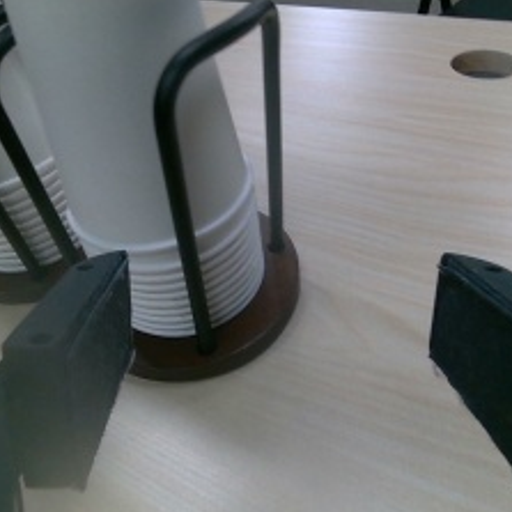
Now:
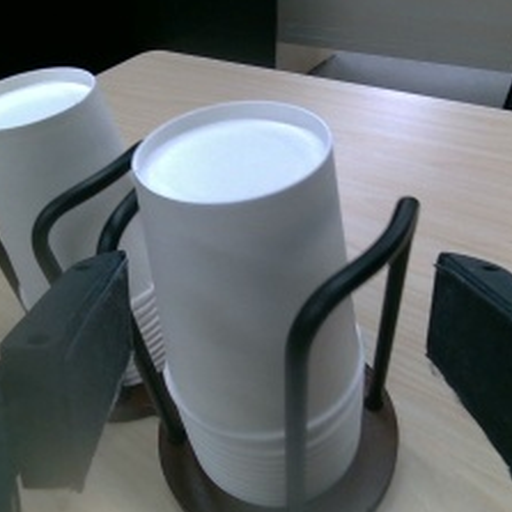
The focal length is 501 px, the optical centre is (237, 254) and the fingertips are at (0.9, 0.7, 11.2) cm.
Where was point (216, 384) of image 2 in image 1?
[106, 195]
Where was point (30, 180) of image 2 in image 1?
out of view
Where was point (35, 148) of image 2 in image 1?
out of view
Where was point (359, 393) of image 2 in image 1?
[252, 216]
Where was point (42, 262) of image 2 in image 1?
out of view
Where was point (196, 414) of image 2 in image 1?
[96, 241]
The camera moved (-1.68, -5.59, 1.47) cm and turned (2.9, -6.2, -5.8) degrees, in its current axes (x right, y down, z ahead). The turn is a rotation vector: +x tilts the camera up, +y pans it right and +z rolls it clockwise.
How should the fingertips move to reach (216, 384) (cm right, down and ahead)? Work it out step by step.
In image 1: (106, 195)
Lens distortion: small
Without the rotation = (106, 195) rotated by (-2.9, 6.2, 5.8) degrees = (168, 212)
Parallax in y = 212 - 384 = -172 px
Pixels from centre = 212 - 254 = -42 px
Depth = (focal length × move down - pixels from centre × move ahead) / parallax = (501 × (-5.59) - (-42) × 1.47) / (-172) = (-2800.59 - (-61.74)) / (-172) = -2738.85 / (-172) = 15.9 cm
Right of the camera = (x - centre x) × depth / focal length = (216 - 237) × 15.9 / 501 = -0.7 cm
Down from the camera = (y - centre y) × depth / focal length = (384 - 254) × 15.9 / 501 = 4.1 cm
From the fingertips = (right, down, depth) - fingertips = (-0.7, 4.1, 15.9) - (0.9, 0.7, 11.2) = (-1.6, 3.4, 4.7) cm
Between the fingers? no
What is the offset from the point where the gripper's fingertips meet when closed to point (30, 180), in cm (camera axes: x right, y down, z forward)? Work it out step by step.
In image 1: out of view, so can't triangulate
Depth by eye ≈ 17.9 cm
Right of the camera = (x - centre x) × depth / focal length = (30 - 237) × 17.9 / 501 = -7.4 cm
Down from the camera = (y - centre y) × depth / focal length = (180 - 254) × 17.9 / 501 = -2.6 cm
From the fingertips = (right, down, depth) - fingertips = (-7.4, -2.6, 17.9) - (0.9, 0.7, 11.2) = (-8.3, -3.3, 6.7) cm
Between the fingers? no
